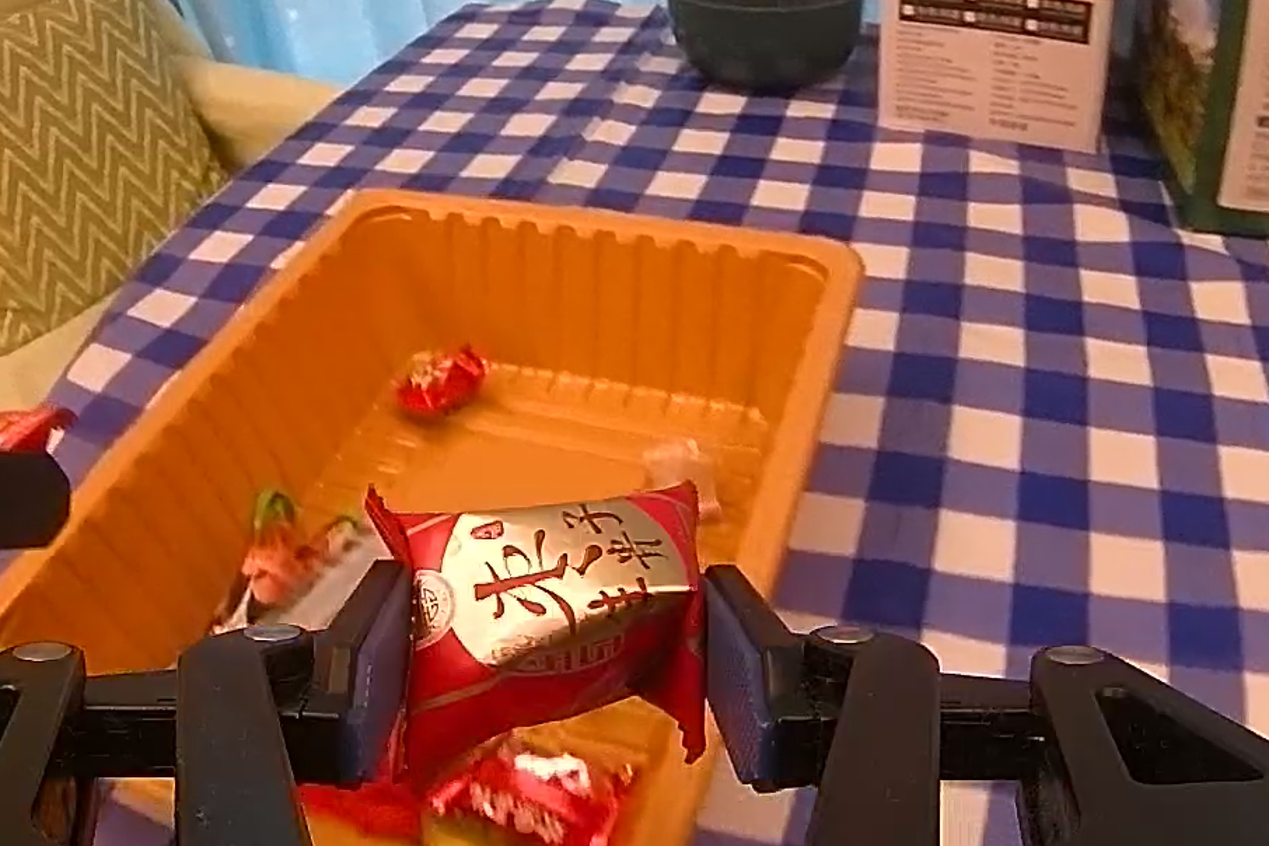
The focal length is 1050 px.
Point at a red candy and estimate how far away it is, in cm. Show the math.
Position in the image: (439, 377)
Edges: (397, 401), (486, 369)
Apparent size = √((486 - 397)² + (401 - 369)²) = 95 px
Actual size ≈ 3.8 cm
Distance from the camera = focal length · actual size / apparent size = 1050 · 3.8 / 95 = 42.0 cm
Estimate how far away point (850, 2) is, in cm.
60.6
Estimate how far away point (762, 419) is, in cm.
39.6
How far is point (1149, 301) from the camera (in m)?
0.421
